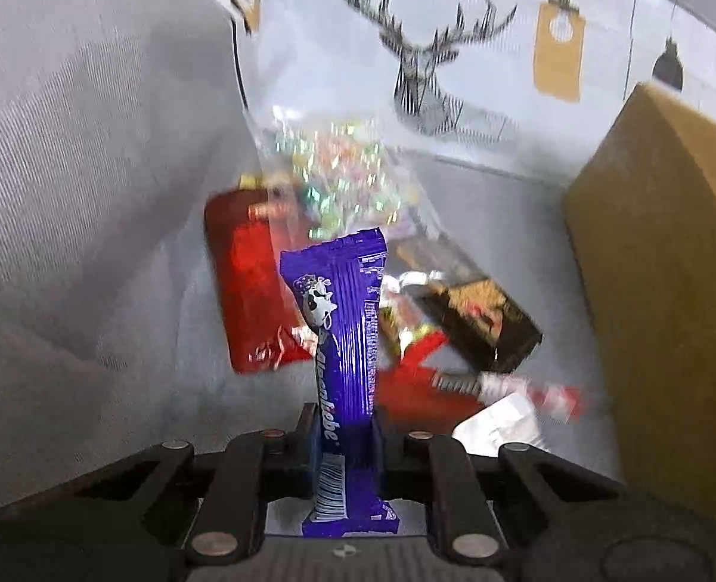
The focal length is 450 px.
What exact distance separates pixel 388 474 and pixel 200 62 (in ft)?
0.701

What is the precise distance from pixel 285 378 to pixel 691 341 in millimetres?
230

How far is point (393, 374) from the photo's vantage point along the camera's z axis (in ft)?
0.723

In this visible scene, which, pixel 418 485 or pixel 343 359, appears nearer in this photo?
pixel 418 485

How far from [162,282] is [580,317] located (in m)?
0.275

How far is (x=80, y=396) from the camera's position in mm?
133

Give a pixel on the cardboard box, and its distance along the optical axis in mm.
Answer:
(682, 291), 209 mm

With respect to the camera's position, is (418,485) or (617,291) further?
(617,291)

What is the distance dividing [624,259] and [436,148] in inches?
6.90

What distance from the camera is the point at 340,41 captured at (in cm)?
37.9

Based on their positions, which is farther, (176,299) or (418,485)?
(176,299)

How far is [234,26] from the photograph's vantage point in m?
0.229

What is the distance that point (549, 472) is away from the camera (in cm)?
8.1

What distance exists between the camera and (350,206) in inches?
10.31

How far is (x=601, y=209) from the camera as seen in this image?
0.298 metres

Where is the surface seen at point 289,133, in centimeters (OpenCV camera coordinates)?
(-4.6, -10.8, 28.8)

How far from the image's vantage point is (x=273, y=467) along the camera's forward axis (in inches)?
3.57

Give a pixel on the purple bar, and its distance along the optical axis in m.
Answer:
(343, 339), 0.127 m

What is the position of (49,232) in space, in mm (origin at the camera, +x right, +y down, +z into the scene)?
(-95, -19, 112)
